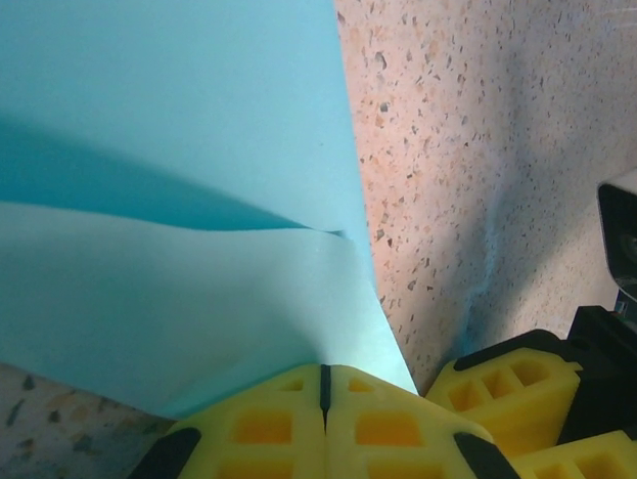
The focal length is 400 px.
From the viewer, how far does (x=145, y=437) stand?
69 mm

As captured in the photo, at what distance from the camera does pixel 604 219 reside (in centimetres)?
12.2

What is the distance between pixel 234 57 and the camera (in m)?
0.066

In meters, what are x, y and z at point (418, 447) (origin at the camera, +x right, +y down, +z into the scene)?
(0.015, 0.031, 0.058)

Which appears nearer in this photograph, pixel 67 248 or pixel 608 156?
pixel 67 248

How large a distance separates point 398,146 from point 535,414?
0.316 ft

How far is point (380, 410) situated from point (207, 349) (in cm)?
3.3

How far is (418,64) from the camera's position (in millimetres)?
102

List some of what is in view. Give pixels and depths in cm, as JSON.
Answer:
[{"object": "paper", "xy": [178, 200], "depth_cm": 6.4}]

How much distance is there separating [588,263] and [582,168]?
0.114 metres

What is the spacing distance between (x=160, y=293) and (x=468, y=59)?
110mm

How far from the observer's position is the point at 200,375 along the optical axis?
0.234ft

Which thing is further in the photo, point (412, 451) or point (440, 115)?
point (440, 115)

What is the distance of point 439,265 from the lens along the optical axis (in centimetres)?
13.3

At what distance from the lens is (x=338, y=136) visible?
87 millimetres

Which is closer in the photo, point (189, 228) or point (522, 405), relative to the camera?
point (189, 228)

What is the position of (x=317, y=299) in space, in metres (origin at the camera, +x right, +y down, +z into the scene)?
(0.000, 0.013, 0.088)

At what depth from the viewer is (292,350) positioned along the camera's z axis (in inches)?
3.39
